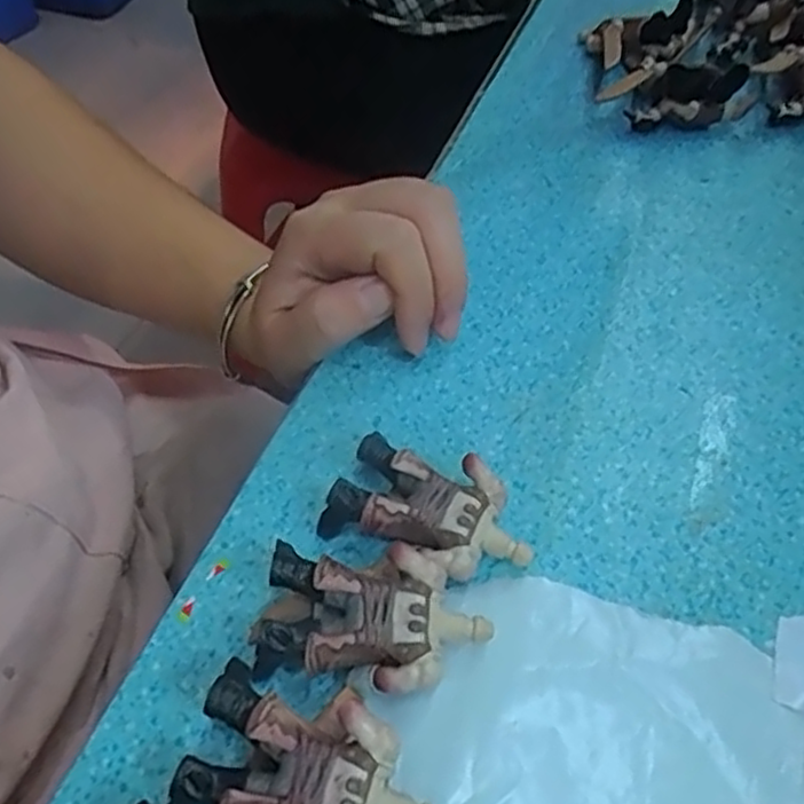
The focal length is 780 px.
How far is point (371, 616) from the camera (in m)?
0.197
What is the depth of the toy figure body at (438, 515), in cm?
23.3
